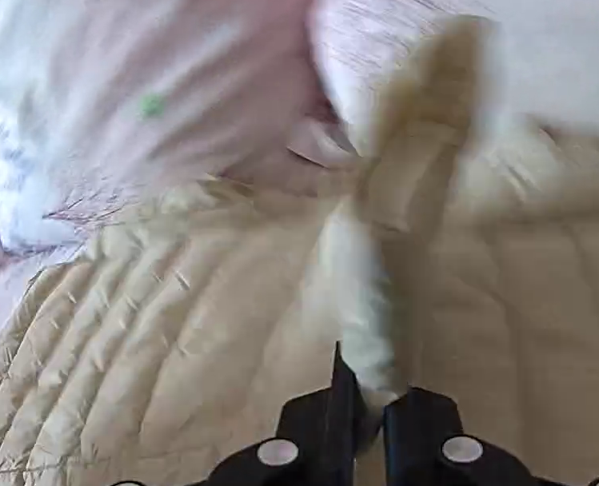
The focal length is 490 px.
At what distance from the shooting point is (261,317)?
0.893 feet

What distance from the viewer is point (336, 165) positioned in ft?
1.265

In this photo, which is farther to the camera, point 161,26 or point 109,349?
point 161,26

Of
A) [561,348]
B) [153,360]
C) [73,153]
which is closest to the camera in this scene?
[561,348]

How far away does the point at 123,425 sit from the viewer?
0.767 ft

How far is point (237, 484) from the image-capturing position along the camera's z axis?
71 millimetres

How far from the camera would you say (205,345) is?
0.869 ft

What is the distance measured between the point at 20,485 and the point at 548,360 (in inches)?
11.30

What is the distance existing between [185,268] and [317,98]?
17.6 centimetres

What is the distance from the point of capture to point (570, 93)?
262mm

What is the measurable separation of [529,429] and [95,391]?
0.226 m

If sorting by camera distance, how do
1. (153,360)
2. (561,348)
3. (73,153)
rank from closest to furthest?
1. (561,348)
2. (153,360)
3. (73,153)

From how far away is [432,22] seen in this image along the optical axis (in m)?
0.282

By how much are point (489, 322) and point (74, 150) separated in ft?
1.211

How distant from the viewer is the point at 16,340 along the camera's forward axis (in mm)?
307

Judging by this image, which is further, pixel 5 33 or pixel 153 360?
pixel 5 33

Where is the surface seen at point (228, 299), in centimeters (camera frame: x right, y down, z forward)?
(-4.2, 3.3, 28.8)

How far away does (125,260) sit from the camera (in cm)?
34.5

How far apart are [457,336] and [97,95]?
1.123ft

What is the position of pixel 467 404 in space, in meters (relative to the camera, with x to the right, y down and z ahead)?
(0.071, 0.070, 0.197)

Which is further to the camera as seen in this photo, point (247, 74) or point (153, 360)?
point (247, 74)

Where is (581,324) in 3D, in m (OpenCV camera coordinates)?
(0.134, 0.040, 0.207)

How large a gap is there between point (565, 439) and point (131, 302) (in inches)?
10.28
